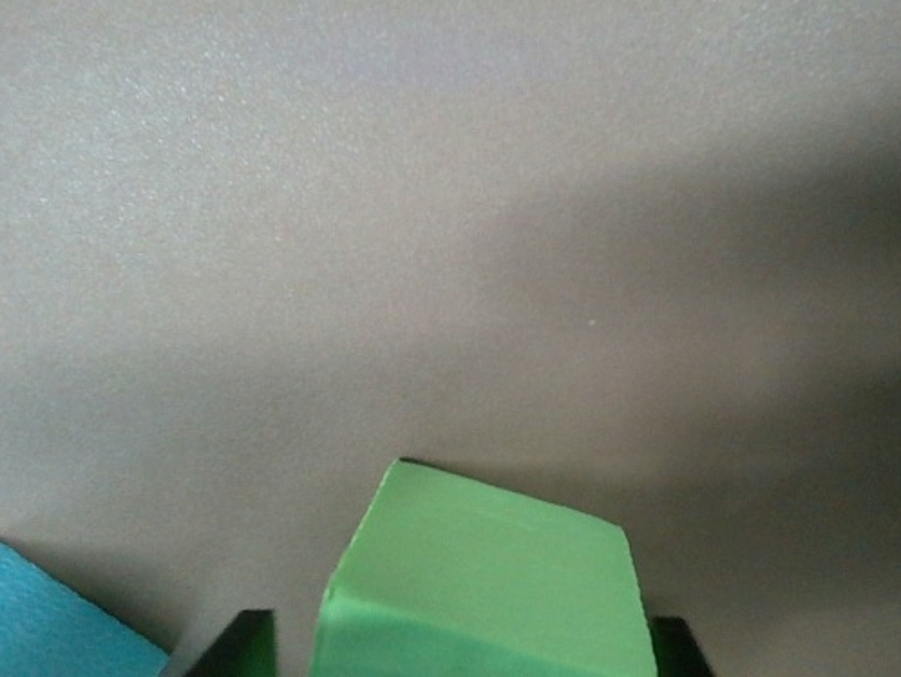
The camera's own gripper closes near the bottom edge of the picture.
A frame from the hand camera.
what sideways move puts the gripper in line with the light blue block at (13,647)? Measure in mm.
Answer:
It comes to 106 mm left.
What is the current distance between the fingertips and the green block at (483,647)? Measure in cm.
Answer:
The gap is 5.5 cm.
